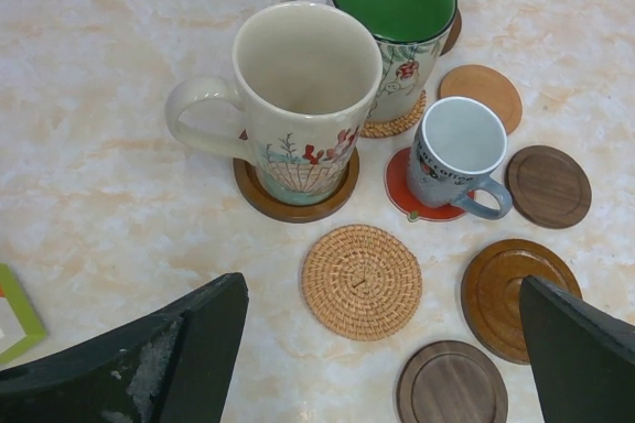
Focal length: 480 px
Q1. To move the small white cup at (x=454, y=149) to the centre of the picture, should it be slid left or right?
A1. Left

Q2. With sorted(objs, key=lambda o: o.x), would the small white cup at (x=454, y=149) appear after or before a detection at the image's centre column?
A2. After

Q3. Which of the image's two halves, left or right, should you print if you want the ridged brown coaster at (x=498, y=293) out of the print?
A3. Left

Q4. A curtain is raised over the photo from its bottom edge. Which of the green cup at (x=395, y=18) or the small white cup at (x=454, y=149) gets covered first?
A4. The small white cup

